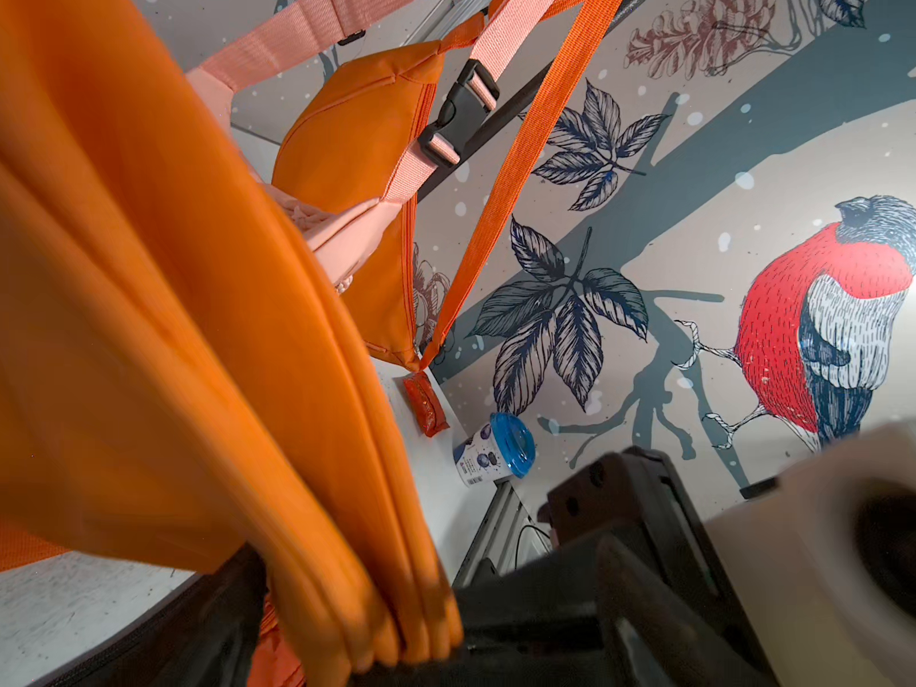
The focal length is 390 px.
Prompt: What's the tool-frame vertical offset between the gripper's line and the pink strap at (310, 24)? Give it in inches. A rough figure will do.
Response: 6 inches up

Prompt: Which way must you shift to be aligned with the pink strap at (310, 24): left or right?
Response: left

Prompt: In the direction the fingers point, how far is the pink strap at (310, 24) ahead of the jaws? Give it in inches. A rough figure will do.
Response: 13 inches

